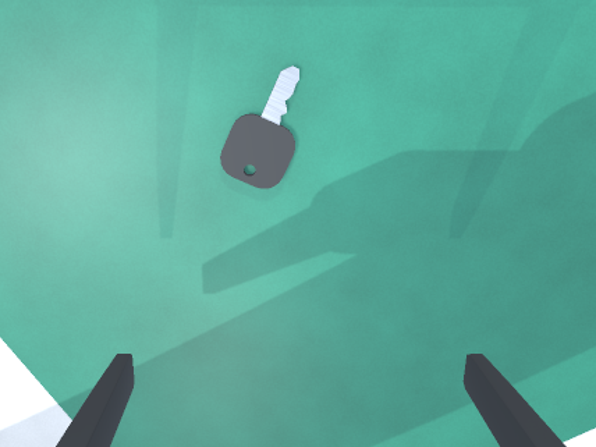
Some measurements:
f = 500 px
Prompt: Tell me the distance between the camera and the key at <262, 138>.
Response: about 164 mm

Prompt: What depth does the camera see the point at <208, 442> at?
Response: about 208 mm

Prompt: In this image, is the point at <10, 369> over 100 mm away from the camera? Write 1 for yes and 0 for no.
Response: 1

Prompt: So how far is the key at <262, 138> from the point at <472, 113>?
Response: about 71 mm

